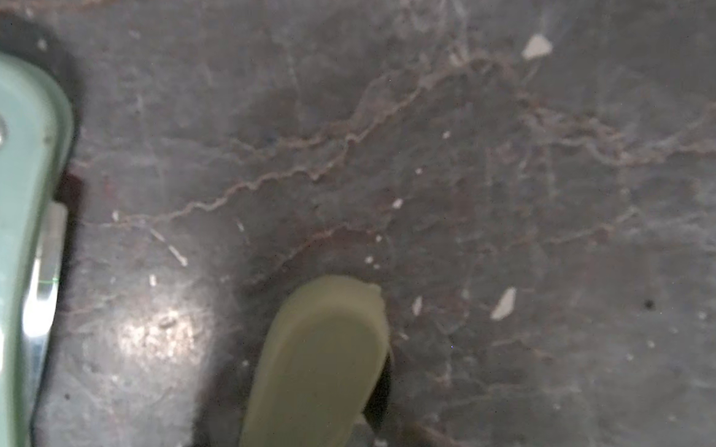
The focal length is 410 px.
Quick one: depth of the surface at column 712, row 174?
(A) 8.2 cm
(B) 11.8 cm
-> A
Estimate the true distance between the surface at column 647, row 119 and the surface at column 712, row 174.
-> 1.6 cm
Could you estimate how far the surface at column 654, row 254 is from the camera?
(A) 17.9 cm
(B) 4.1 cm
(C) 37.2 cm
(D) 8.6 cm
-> D
